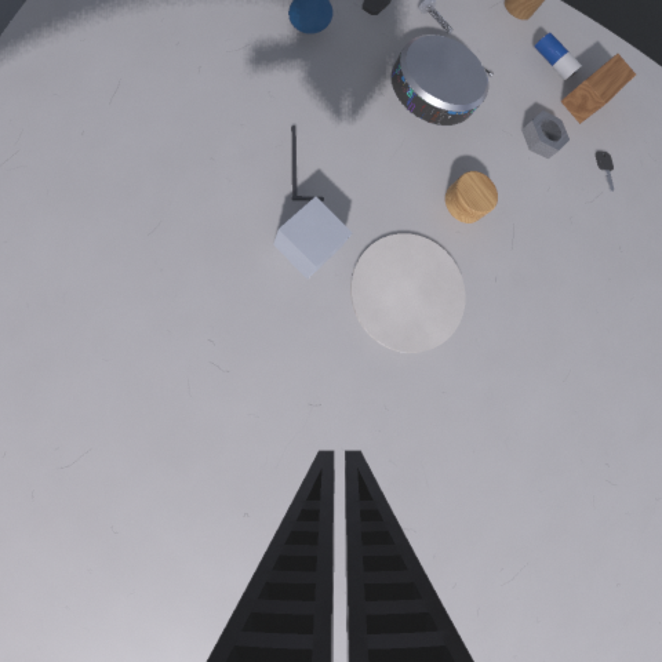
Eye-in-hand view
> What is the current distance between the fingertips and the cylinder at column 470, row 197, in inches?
12.2 inches
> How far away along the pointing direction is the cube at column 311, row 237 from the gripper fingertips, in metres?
0.231 metres
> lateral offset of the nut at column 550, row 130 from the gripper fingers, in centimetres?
right by 20.7 centimetres
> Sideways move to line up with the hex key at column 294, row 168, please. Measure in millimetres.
left by 36 millimetres
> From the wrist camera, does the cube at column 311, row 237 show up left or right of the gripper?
left
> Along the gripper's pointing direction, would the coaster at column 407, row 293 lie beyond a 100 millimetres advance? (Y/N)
Y
